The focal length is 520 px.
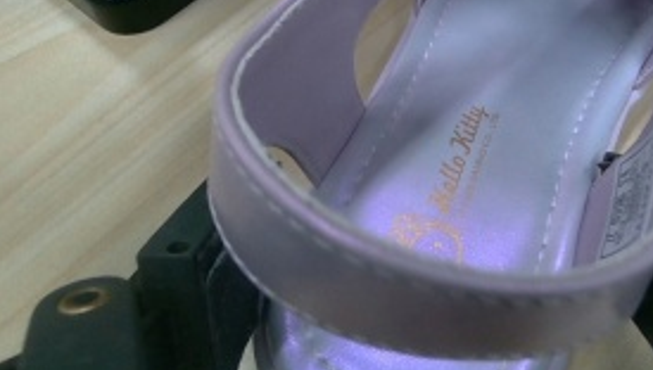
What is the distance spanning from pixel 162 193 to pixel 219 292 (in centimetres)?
6.4

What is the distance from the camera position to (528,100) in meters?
0.108

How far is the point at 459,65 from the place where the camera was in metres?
0.119

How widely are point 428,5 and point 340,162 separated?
0.060 metres

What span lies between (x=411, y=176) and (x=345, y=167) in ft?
0.044

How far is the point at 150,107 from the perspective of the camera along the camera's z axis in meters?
0.144

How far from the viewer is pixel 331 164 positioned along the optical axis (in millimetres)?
102

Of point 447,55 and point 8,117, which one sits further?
point 8,117

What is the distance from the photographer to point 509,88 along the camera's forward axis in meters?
0.111

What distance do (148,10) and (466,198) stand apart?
11.0cm

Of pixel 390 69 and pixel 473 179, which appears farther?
pixel 390 69

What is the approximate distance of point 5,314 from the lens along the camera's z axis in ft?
0.400

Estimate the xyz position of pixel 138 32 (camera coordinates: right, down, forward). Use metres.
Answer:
(-0.055, -0.045, 0.156)

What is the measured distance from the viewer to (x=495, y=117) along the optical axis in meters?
0.106

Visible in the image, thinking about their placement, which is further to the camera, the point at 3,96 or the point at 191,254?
the point at 3,96

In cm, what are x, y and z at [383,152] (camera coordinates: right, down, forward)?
(1.2, -0.7, 10.5)

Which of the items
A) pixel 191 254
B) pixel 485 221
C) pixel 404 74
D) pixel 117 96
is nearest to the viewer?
pixel 191 254

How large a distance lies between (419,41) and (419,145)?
0.120 ft

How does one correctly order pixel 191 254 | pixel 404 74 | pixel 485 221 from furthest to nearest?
pixel 404 74, pixel 485 221, pixel 191 254

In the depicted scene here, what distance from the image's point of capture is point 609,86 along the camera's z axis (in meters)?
0.106

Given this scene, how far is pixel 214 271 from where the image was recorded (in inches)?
2.86

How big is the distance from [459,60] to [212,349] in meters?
0.085

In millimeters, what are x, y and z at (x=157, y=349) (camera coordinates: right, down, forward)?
(-22, 21, 71)
